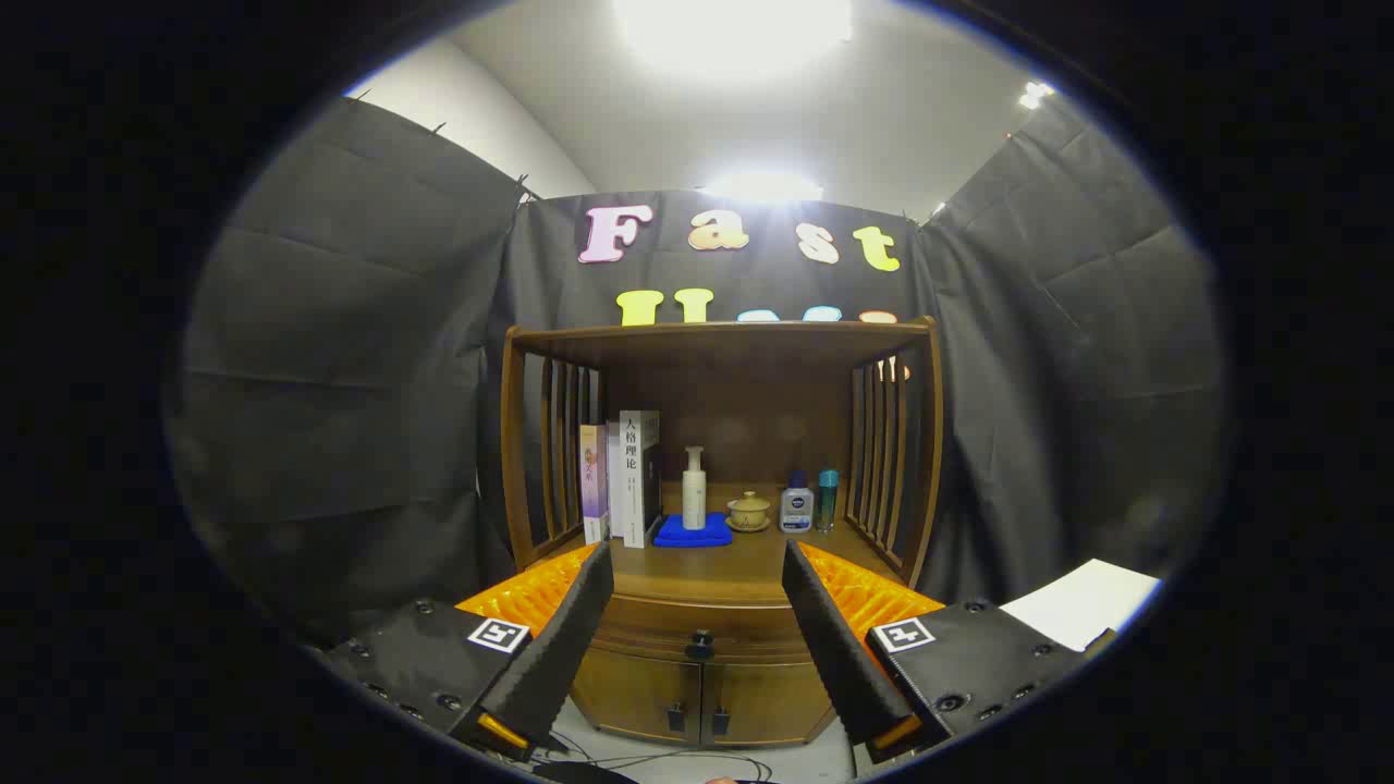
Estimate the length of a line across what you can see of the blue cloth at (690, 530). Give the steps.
Actual size ≈ 12.5 cm
Edge pixels: (659, 532), (729, 528)
Apparent size = sqrt((729 - 659)^2 + (532 - 528)^2) = 70 px
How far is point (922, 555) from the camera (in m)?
0.37
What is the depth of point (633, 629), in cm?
39.0
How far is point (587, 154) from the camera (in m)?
1.71
